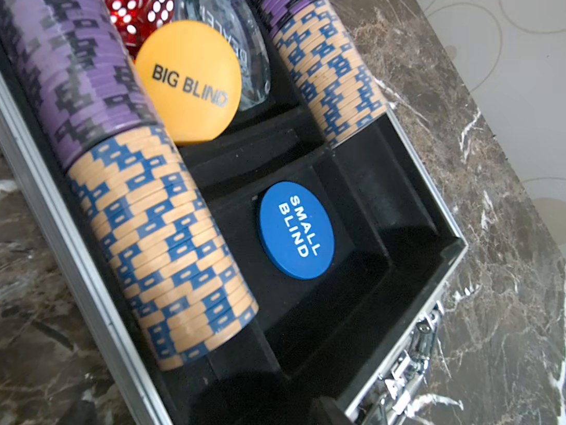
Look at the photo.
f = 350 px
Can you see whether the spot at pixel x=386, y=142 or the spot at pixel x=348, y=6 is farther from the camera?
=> the spot at pixel x=348, y=6
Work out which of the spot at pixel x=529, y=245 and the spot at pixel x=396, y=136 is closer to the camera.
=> the spot at pixel x=396, y=136
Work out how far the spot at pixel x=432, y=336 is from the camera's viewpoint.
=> 20.9 cm
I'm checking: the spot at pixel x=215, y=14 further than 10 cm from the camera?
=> yes
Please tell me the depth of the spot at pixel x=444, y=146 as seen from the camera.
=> 35.1 cm
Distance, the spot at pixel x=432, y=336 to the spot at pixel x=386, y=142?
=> 10.8 cm
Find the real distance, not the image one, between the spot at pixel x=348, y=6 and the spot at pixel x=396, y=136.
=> 15.5 cm
